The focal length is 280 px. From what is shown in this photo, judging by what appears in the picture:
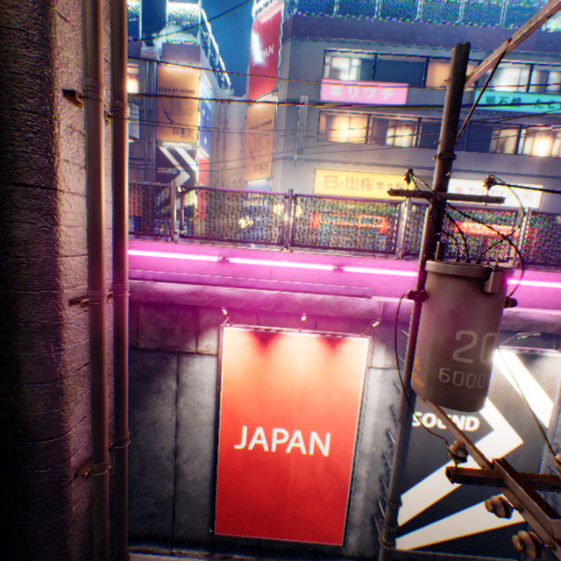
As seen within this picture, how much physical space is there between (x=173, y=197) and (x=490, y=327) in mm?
5917

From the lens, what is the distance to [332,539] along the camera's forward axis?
5.64 metres

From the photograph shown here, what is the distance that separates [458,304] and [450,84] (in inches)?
118

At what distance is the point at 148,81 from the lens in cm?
1770

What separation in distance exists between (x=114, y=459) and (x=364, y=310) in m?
5.30

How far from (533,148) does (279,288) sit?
63.1 ft

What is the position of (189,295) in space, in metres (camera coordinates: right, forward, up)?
(-1.77, 5.48, -0.30)

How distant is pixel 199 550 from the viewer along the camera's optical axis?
6418 mm

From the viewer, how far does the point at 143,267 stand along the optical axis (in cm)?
596

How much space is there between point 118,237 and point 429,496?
7278 millimetres

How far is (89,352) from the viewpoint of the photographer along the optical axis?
13.6 ft

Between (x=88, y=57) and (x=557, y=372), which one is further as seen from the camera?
(x=557, y=372)

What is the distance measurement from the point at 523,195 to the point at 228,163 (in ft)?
62.8

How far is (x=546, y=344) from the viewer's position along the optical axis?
18.4 feet

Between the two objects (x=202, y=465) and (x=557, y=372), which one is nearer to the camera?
(x=557, y=372)

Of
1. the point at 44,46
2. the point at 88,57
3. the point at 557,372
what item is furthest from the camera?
the point at 557,372

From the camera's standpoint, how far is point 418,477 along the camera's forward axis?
540 cm

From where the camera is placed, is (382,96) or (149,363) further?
(382,96)

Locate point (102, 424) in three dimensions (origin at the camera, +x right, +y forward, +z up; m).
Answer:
(-2.55, 4.01, -2.06)

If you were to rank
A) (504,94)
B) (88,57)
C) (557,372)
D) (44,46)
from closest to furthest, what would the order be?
(44,46), (88,57), (557,372), (504,94)

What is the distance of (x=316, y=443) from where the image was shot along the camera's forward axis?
535 cm

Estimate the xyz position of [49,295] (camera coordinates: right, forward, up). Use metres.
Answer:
(-2.83, 3.44, -0.19)

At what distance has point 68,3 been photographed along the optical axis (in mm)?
3297
